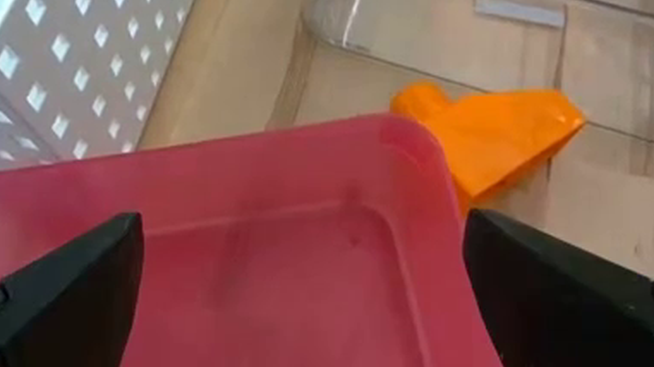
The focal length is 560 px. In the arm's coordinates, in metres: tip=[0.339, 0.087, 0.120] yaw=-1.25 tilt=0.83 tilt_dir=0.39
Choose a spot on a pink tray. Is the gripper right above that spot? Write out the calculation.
Pink tray: pixel (308, 336)
Going straight down, the gripper lands at: (310, 333)
Gap right in the image ~ -0.001 m
Gap up in the image ~ -0.002 m
Image right, in the arm's axes = (cos(yaw), sin(yaw)) = (cos(-1.25), sin(-1.25)) = (0.315, -0.949)
Image up, in the arm's axes = (-sin(yaw), cos(yaw)) = (0.949, 0.315)
Move = gap right * image right + gap up * image up = -0.001 * (0.315, -0.949) + (-0.002) * (0.949, 0.315) = (-0.002, 0.000) m
Target = tip + move = (0.339, 0.087) + (-0.002, 0.000) = (0.337, 0.087) m
Length of the move = sqrt((-0.002)**2 + 0.000**2) = 0.002 m
Lined up (within 0.02 m)? 0.002 < 0.02, so yes
